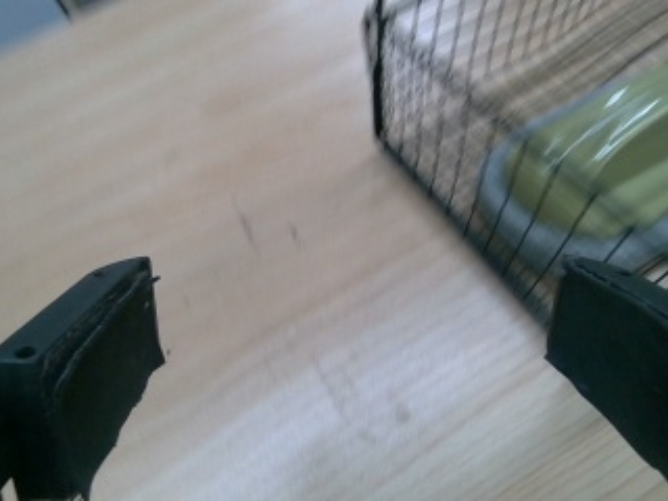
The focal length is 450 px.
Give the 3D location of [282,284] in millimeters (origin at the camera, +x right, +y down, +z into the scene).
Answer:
(-25, 17, 217)

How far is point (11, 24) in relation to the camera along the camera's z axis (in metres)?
1.09

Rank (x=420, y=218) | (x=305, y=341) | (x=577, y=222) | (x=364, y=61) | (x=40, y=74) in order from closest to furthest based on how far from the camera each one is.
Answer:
1. (x=577, y=222)
2. (x=305, y=341)
3. (x=420, y=218)
4. (x=364, y=61)
5. (x=40, y=74)

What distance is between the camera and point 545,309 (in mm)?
193

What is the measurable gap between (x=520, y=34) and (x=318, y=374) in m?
0.24

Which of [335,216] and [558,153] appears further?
[335,216]

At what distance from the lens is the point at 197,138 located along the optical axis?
27.7 centimetres

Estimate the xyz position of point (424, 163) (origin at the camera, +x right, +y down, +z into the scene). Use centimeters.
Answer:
(4.7, -4.6, 24.2)

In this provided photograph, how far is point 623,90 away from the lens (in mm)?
210

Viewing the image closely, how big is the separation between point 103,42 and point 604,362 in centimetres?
39.6

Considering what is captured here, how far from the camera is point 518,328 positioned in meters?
0.19

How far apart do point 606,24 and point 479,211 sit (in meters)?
0.17

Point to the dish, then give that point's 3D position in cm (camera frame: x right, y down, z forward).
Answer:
[635, 136], at (11.9, -4.5, 18.7)

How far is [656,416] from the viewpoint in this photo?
0.07 metres

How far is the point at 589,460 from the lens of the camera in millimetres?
167

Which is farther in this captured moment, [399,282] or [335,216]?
[335,216]

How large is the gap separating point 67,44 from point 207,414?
330mm

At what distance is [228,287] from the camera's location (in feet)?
0.72
